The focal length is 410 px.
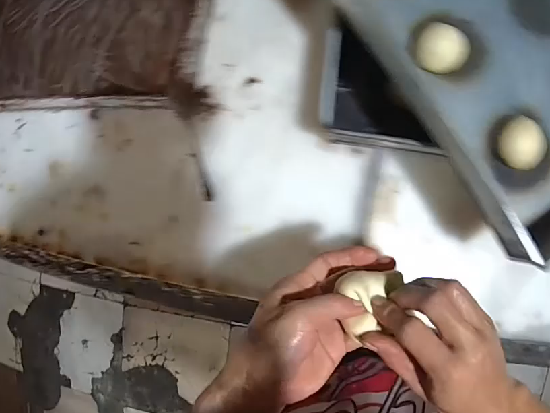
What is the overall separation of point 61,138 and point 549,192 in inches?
21.91

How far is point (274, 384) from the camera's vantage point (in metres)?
0.260

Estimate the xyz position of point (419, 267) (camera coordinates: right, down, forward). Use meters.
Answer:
(0.156, 0.065, 0.425)

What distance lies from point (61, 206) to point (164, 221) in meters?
0.149

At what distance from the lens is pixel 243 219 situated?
1.448 feet

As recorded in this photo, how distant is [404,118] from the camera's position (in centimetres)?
42.3

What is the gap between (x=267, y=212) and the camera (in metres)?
0.439

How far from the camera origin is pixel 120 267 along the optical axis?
0.456 meters

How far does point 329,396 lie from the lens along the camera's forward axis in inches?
15.10

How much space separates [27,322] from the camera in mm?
1402

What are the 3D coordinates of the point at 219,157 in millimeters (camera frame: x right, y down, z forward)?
(-61, -53, 446)

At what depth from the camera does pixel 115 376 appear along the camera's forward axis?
1335 mm

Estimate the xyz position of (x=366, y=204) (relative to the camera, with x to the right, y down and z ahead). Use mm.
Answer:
(97, -2, 433)

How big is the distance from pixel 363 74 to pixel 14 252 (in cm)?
49.5

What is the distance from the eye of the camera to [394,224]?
16.99 inches
